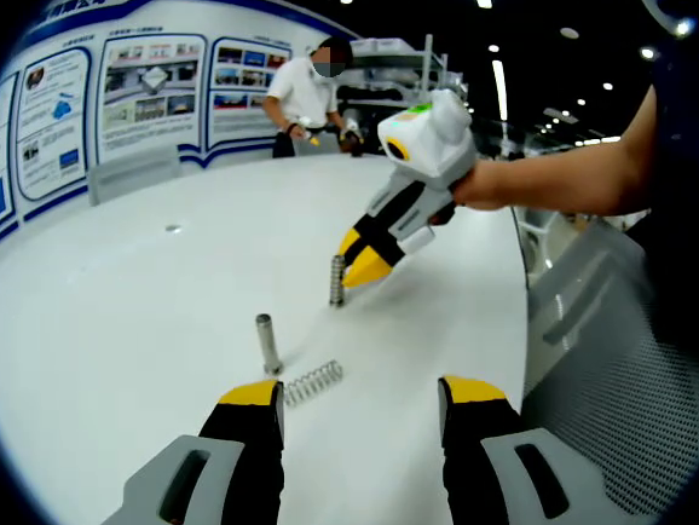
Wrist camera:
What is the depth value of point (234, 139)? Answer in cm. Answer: 202.9 centimeters
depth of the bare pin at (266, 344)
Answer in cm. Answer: 17.2 centimeters
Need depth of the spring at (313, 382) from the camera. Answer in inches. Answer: 7.3 inches
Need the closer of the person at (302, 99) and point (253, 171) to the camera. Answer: Point (253, 171)
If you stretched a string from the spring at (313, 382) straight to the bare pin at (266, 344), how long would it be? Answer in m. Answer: 0.050 meters
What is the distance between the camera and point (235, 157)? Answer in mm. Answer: 2128 millimeters
